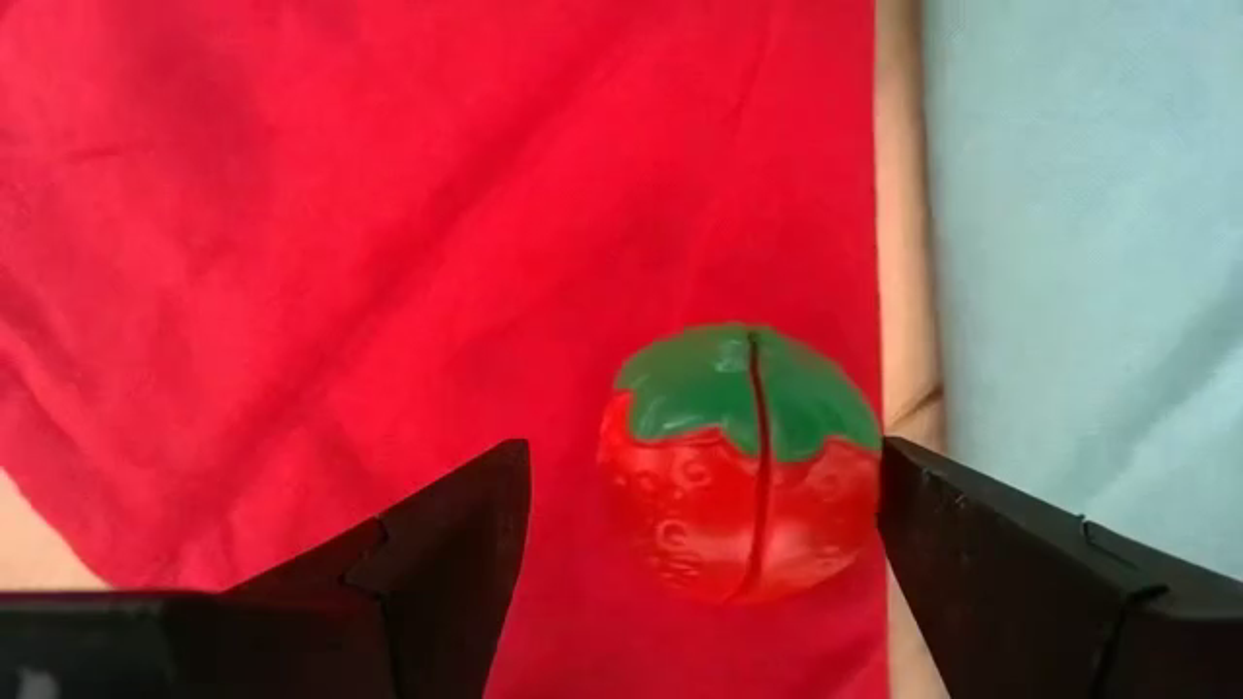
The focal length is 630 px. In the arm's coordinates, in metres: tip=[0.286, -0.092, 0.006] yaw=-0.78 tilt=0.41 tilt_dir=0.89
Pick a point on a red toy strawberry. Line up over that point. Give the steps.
Red toy strawberry: pixel (742, 466)
Where the gripper would land: (685, 466)
Error right in the picture ≈ 0.006 m
Error up in the picture ≈ 0.004 m
Picture right, in the arm's axes = (cos(yaw), sin(yaw)) = (cos(-0.78), sin(-0.78)) = (0.711, -0.703)
Picture up, in the arm's axes = (-sin(yaw), cos(yaw)) = (0.703, 0.711)
Move = error right × picture right + error up × picture up = 0.006 × (0.711, -0.703) + 0.004 × (0.703, 0.711) = (0.007, -0.001) m
New position = tip + move = (0.286, -0.092) + (0.007, -0.001) = (0.293, -0.093) m
Distance to move = √(0.007² + (-0.001)²) = 0.007 m
Lined up already (within 0.02 m)? 0.007 < 0.02, so yes
